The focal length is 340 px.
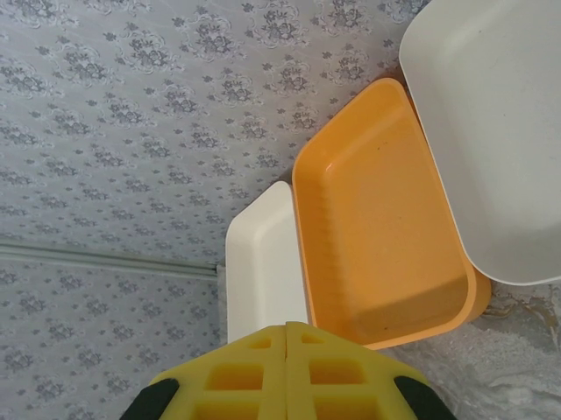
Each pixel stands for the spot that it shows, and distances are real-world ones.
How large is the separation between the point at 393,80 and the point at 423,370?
0.38 metres

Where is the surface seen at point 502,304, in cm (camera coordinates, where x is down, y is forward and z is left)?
(10.2, 36.7, -23.9)

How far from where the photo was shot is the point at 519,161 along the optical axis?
37.7 centimetres

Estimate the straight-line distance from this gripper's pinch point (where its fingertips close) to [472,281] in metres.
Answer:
0.30

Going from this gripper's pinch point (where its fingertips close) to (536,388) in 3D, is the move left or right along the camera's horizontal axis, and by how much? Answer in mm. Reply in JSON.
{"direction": "right", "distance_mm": 246}

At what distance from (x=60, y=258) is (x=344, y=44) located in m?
0.79

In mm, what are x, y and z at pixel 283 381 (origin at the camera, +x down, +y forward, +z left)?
(32, 62, 0)

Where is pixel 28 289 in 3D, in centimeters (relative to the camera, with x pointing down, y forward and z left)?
(17.7, 75.8, 56.7)

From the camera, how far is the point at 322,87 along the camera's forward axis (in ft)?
1.73

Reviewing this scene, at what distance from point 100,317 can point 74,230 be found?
21.7cm

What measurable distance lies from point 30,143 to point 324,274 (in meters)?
0.52

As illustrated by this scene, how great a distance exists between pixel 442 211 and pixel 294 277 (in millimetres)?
321

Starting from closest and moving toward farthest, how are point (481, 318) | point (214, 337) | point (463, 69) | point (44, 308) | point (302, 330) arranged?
point (302, 330) → point (481, 318) → point (463, 69) → point (44, 308) → point (214, 337)

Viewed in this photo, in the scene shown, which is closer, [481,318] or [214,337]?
[481,318]

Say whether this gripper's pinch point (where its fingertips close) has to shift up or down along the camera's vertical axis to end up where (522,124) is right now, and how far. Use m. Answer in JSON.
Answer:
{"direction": "up", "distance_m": 0.132}

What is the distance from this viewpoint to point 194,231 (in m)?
0.85

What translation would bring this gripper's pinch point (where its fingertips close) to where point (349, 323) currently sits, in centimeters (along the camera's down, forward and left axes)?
(13.6, 42.4, -10.1)

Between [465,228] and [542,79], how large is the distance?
193 mm

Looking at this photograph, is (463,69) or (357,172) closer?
(463,69)

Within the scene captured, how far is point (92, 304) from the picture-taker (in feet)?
2.68

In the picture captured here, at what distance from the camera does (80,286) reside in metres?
0.82

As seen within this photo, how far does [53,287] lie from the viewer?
31.05 inches

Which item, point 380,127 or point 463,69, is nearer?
point 463,69

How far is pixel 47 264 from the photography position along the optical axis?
0.80 metres

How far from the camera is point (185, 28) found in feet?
1.39

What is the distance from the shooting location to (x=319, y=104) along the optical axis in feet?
1.83

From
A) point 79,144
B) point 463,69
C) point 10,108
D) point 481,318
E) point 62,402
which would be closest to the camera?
point 481,318
